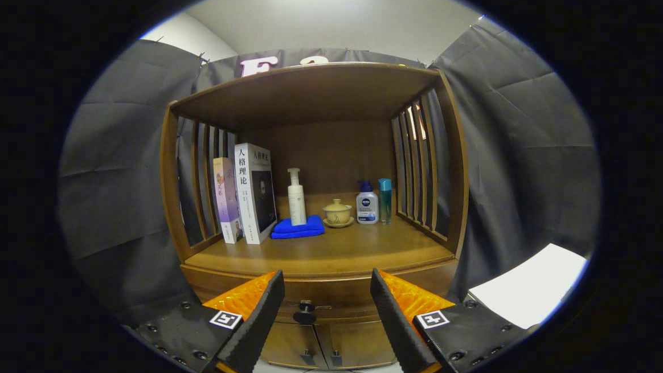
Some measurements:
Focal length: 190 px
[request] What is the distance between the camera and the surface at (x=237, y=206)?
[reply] Somewhere near 42.5 cm.
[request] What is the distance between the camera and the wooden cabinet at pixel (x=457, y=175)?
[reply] Somewhere near 26.1 cm.
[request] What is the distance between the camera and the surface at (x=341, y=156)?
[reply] Somewhere near 59.1 cm.
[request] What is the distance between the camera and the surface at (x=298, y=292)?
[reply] Somewhere near 24.2 cm.
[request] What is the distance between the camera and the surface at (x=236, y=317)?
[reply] Somewhere near 5.8 cm.
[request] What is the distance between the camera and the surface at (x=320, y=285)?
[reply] Somewhere near 24.1 cm.
